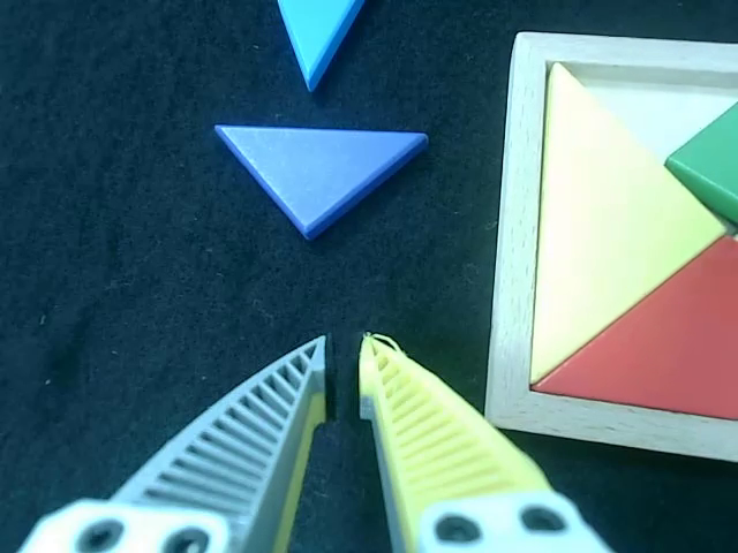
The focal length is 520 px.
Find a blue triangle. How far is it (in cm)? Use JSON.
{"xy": [316, 172], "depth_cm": 15.4}
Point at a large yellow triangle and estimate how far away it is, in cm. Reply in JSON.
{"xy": [620, 225], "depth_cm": 14.7}
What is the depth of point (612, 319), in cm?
14.1
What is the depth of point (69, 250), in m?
0.165
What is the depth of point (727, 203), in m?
0.144
